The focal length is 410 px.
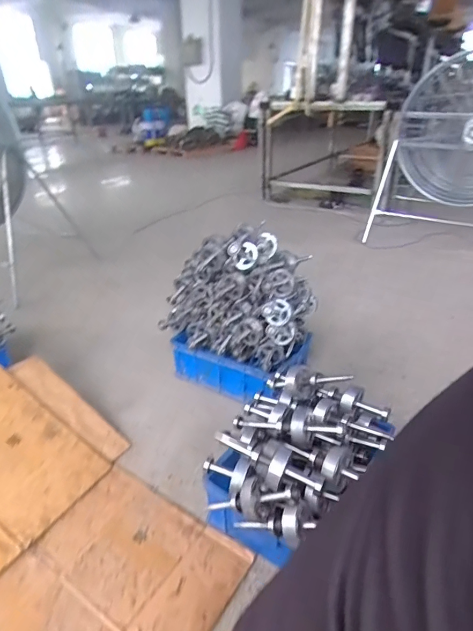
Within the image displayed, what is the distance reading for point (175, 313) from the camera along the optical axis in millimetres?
1332

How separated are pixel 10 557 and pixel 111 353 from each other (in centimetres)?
87.0

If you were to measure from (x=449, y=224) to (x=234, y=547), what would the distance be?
2328 millimetres

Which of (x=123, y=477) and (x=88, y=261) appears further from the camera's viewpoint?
(x=88, y=261)

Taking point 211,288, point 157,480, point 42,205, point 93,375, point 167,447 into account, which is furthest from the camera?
point 42,205

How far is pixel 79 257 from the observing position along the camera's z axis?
2.26 m

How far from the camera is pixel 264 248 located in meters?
1.24

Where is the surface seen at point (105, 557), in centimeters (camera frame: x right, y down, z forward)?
(-27.1, 50.3, 84.3)

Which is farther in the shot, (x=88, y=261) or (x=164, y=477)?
(x=88, y=261)

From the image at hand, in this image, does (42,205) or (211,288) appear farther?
(42,205)

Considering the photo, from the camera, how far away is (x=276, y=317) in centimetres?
116.1

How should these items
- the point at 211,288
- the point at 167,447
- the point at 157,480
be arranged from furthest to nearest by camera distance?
1. the point at 211,288
2. the point at 167,447
3. the point at 157,480

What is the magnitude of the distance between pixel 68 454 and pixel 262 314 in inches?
24.62

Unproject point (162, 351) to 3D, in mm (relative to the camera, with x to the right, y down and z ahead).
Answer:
(-284, 140, 1564)

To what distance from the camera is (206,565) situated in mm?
830

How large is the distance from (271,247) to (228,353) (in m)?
0.36

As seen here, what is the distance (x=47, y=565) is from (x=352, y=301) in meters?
1.38

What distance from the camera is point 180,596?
775mm

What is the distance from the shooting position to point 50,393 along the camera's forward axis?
114.7 centimetres

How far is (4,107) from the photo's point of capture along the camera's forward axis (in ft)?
6.04

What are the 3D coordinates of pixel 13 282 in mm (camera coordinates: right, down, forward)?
(-1039, -153, 1886)

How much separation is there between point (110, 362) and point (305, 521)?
1116 mm

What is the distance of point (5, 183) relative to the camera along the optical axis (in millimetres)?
1818
